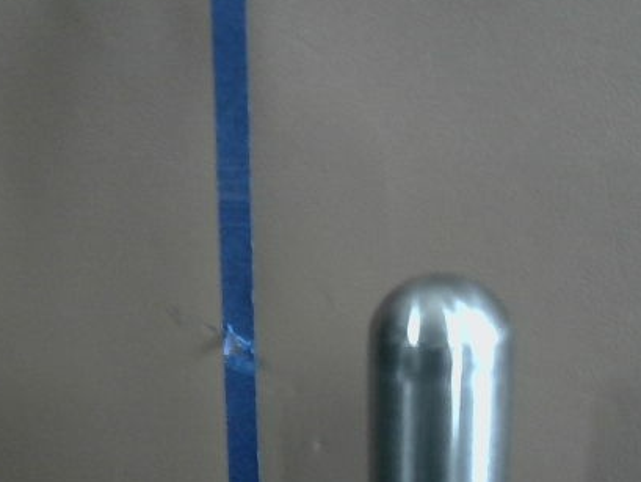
real distance the spot at pixel 304,369 to the spot at pixel 539,212: 7.4cm
the spot at pixel 93,454 distance to camera: 22.5cm
the spot at pixel 539,212 camera range: 16.3cm
the spot at pixel 304,369 depth: 19.4cm
the spot at pixel 270,193 camera depth: 19.1cm
measured depth of the spot at pixel 281,242: 19.1cm
